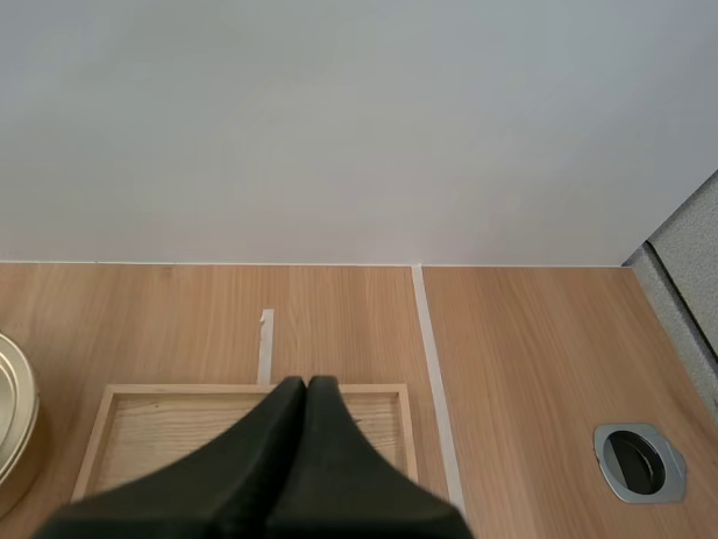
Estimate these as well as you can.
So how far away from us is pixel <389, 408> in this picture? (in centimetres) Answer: Roughly 40.5 centimetres.
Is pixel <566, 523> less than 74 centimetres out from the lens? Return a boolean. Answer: True
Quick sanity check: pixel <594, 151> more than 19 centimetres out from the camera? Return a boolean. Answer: True
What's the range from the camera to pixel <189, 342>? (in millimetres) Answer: Roughly 438 millimetres.
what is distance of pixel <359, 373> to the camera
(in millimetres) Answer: Roughly 433 millimetres.
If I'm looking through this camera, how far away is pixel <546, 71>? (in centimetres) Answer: Roughly 32.6 centimetres.
